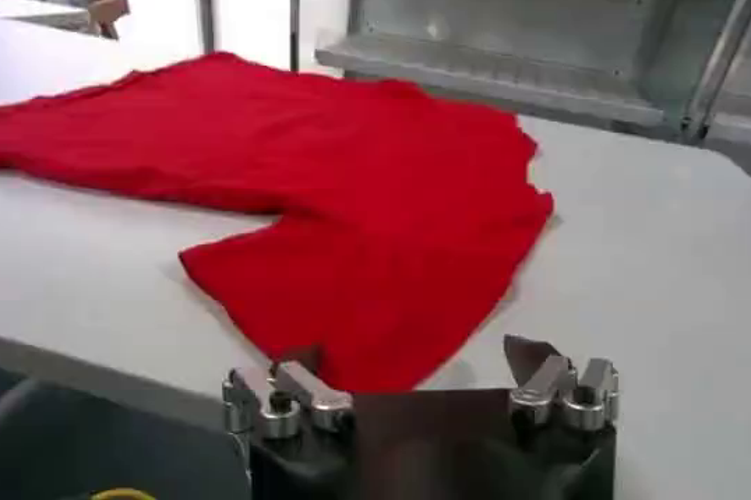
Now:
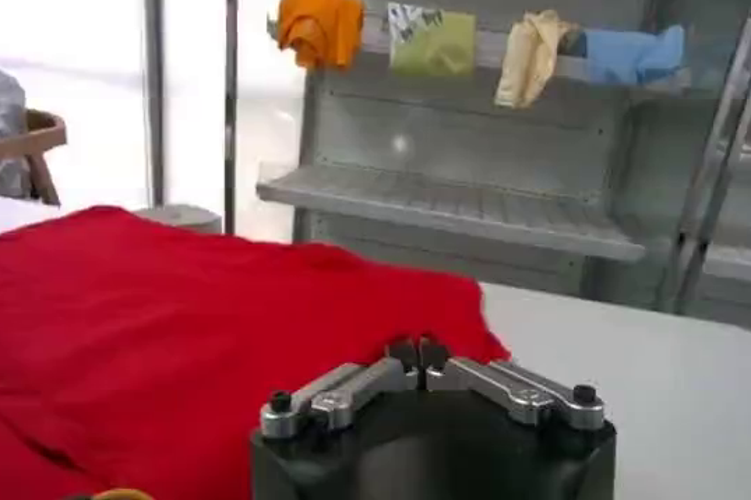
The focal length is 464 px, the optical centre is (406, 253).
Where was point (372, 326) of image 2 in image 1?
[440, 129]
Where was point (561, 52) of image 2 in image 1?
out of view
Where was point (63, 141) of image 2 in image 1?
[126, 10]
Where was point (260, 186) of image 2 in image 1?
[318, 51]
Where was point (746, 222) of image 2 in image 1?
out of view
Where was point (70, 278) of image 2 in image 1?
[229, 94]
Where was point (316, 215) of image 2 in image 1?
hidden
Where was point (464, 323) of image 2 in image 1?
[503, 132]
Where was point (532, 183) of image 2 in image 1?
[567, 55]
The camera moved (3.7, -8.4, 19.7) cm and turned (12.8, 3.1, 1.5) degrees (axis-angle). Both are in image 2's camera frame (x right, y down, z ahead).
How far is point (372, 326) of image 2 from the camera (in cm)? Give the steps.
In image 1: (440, 129)
Lens distortion: small
With the camera's turn undone = (440, 129) rotated by (-12.8, -3.1, -1.5) degrees = (412, 235)
Disparity in y = 235 - 326 = -91 px
Pixels from centre = 235 - 253 = -18 px
Depth = (focal length · move down - pixels from centre · move ahead) / disparity = (464 · (-8.4) - (-18) · 19.7) / (-91) = (-3897.6 - (-354.6)) / (-91) = -3543 / (-91) = 38.9 cm
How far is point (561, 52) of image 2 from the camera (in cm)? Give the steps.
In image 1: out of view, so can't triangulate
Estimated depth ≈ 94.4 cm
